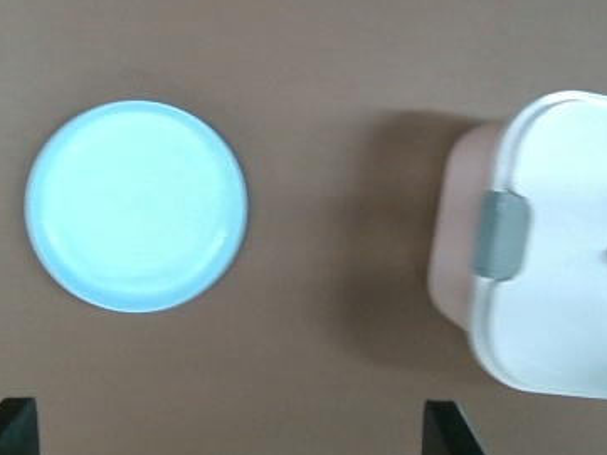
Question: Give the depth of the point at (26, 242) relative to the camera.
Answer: The camera is 561mm from the point at (26, 242).

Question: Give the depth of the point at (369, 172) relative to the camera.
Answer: The camera is 630mm from the point at (369, 172).

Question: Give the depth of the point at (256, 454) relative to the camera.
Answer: The camera is 639mm from the point at (256, 454).

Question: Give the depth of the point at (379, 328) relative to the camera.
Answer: The camera is 653mm from the point at (379, 328).

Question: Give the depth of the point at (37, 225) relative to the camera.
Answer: The camera is 548mm from the point at (37, 225).

